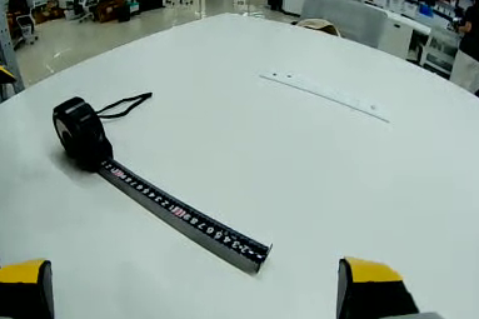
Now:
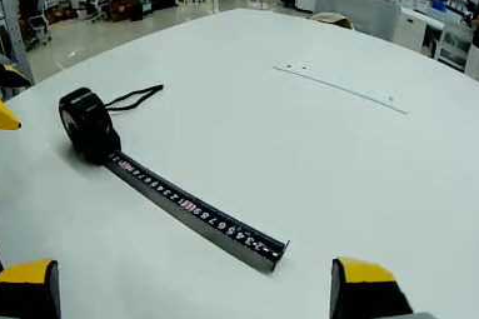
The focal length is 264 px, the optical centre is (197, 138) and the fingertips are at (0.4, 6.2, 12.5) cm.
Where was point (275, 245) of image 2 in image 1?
[259, 248]
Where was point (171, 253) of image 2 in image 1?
[163, 256]
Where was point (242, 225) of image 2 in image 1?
[228, 230]
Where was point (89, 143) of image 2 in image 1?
[82, 151]
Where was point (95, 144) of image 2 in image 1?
[89, 153]
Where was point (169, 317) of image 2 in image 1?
[161, 315]
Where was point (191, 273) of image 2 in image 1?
[182, 274]
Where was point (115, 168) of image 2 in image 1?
[108, 175]
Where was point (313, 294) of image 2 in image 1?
[295, 295]
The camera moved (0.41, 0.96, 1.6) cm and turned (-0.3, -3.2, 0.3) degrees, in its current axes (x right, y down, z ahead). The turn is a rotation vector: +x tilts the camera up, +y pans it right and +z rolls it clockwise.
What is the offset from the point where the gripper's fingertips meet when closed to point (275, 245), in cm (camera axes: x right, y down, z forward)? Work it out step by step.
Same point in image 1: (259, 248)
Lens distortion: too large to triangulate
Depth ≈ 20.6 cm
Right of the camera ≈ 6.7 cm
Down from the camera ≈ 9.1 cm
From the fingertips = (right, down, depth) − fingertips = (6.7, 9.1, 20.6) − (0.4, 6.2, 12.5) = (6.3, 2.9, 8.1) cm
Is that point where the fingertips would close? no
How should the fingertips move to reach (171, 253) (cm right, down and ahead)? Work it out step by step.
Same point in image 1: (163, 256)
Lens distortion: too large to triangulate
Depth ≈ 22.2 cm
Right of the camera ≈ -2.3 cm
Down from the camera ≈ 10.3 cm
From the fingertips = (right, down, depth) − fingertips = (-2.3, 10.3, 22.2) − (0.4, 6.2, 12.5) = (-2.7, 4.1, 9.7) cm
Is that point where the fingertips would close? no
